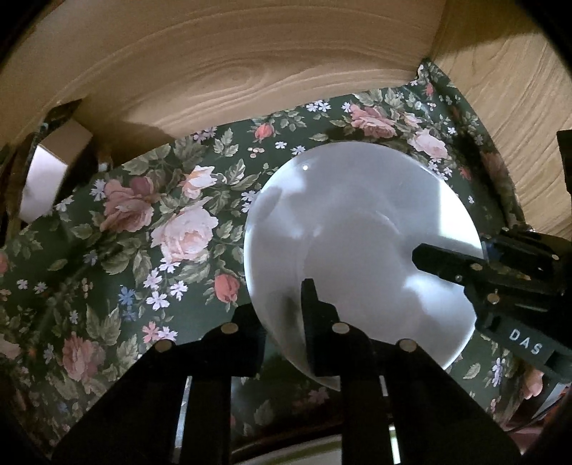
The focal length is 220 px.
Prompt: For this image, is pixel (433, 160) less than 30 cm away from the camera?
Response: yes

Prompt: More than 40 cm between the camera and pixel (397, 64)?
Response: no

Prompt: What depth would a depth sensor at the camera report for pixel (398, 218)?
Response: approximately 14.9 cm

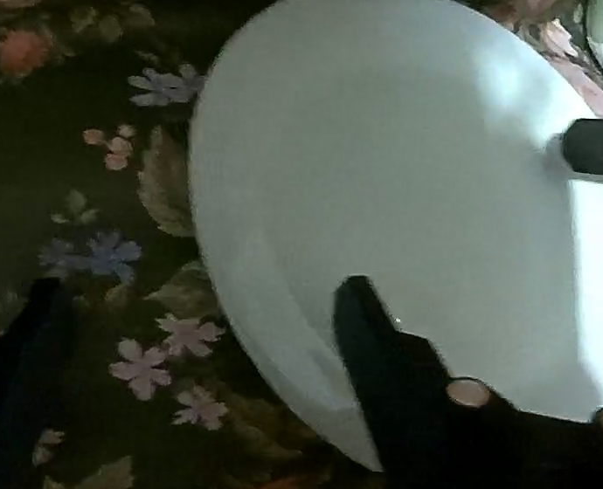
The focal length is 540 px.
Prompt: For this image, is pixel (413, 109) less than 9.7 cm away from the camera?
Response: no

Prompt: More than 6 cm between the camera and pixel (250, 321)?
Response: yes

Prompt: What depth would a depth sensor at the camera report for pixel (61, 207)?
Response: approximately 13.2 cm

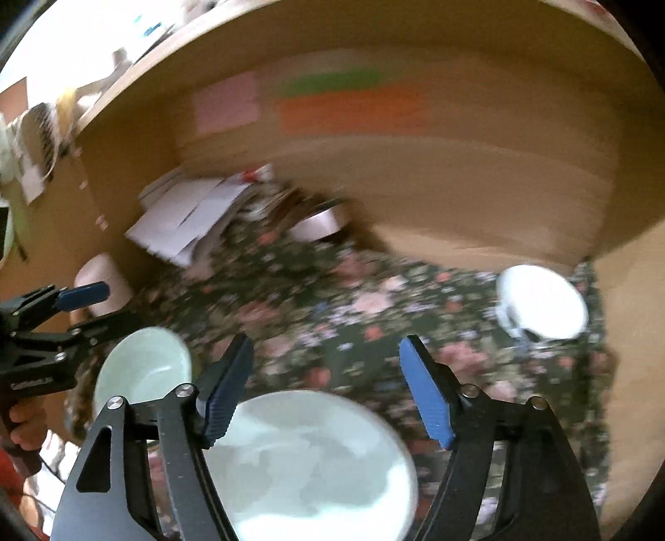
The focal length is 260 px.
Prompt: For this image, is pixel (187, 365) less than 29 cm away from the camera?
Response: yes

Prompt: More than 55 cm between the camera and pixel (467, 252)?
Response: no

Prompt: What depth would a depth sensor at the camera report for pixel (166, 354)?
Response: approximately 26.4 cm

